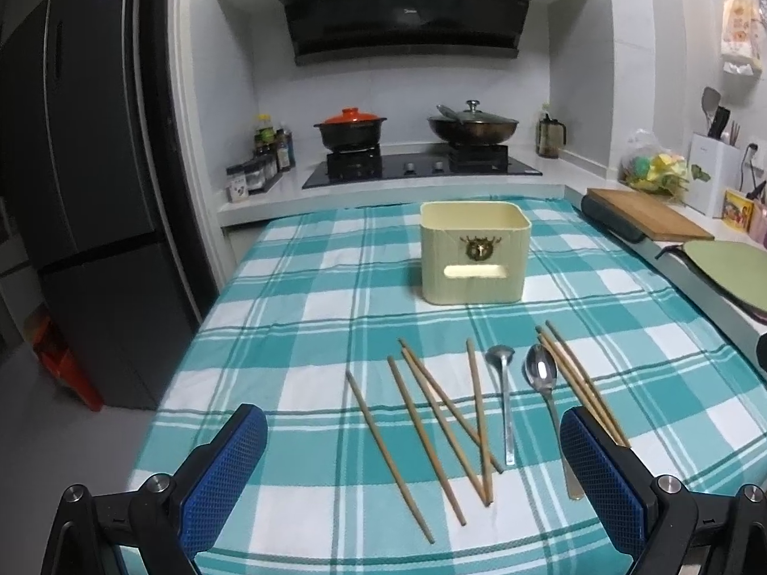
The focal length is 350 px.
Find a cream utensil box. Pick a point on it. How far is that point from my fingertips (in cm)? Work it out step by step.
Where the fingertips would meet: at (410, 400), depth ≈ 13.1 cm
Cream utensil box: at (472, 244), depth ≈ 47.5 cm
Ahead = object depth − fingertip depth = 47.5 − 13.1 = 34.4 cm
Right of the fingertips ≈ 8.5 cm
Down from the fingertips ≈ -12.4 cm
Distance = √(ahead² + right² + down²) = √(34.4² + 8.5² + (-12.4)²) = 37.5 cm
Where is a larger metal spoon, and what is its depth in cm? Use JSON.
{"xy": [539, 367], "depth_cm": 38.8}
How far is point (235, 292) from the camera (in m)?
0.598
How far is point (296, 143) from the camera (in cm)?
130.6
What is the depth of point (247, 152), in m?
1.100
